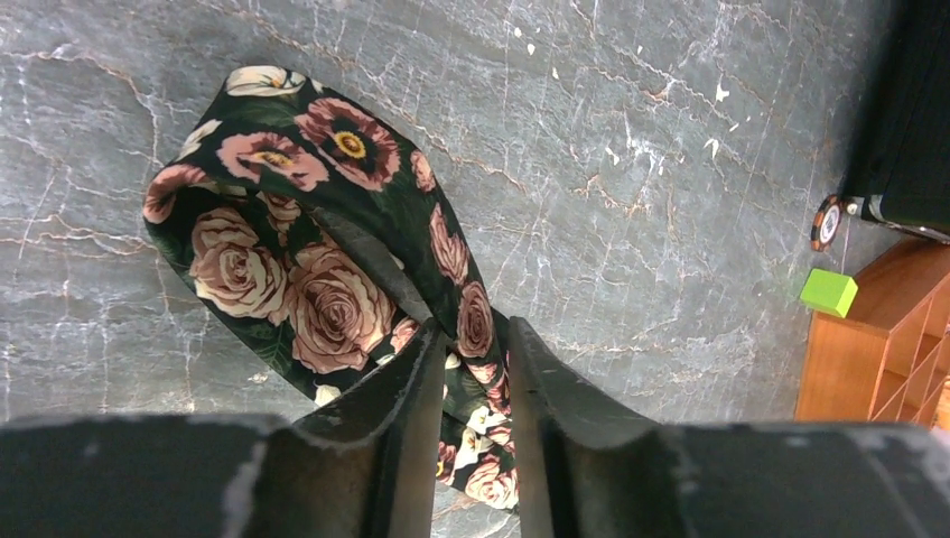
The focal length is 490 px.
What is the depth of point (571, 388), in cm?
9.2
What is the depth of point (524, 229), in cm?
17.9
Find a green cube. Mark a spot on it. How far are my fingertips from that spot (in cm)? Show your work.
Where the fingertips would meet: pixel (476, 331), depth ≈ 14.9 cm
Green cube: pixel (829, 291), depth ≈ 33.5 cm
Ahead = object depth − fingertip depth = 33.5 − 14.9 = 18.6 cm
Right of the fingertips ≈ 24.4 cm
Down from the fingertips ≈ -0.4 cm
Total distance = √(ahead² + right² + down²) = √(18.6² + 24.4² + (-0.4)²) = 30.7 cm
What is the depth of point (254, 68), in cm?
11.2
